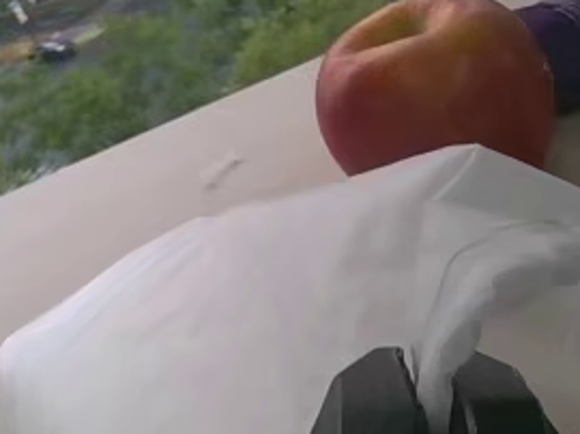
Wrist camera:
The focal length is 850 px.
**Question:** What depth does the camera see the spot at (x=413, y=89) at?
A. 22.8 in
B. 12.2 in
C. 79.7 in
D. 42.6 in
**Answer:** B.

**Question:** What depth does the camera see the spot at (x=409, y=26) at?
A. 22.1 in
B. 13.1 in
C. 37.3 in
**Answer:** B.

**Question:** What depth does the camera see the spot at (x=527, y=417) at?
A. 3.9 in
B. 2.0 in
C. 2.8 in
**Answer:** C.

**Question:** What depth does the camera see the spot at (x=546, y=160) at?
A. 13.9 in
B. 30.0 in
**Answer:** A.

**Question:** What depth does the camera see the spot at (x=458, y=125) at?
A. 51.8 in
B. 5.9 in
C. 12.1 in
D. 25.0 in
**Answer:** C.

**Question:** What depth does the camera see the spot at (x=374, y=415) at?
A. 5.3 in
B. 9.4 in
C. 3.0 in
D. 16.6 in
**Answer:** C.

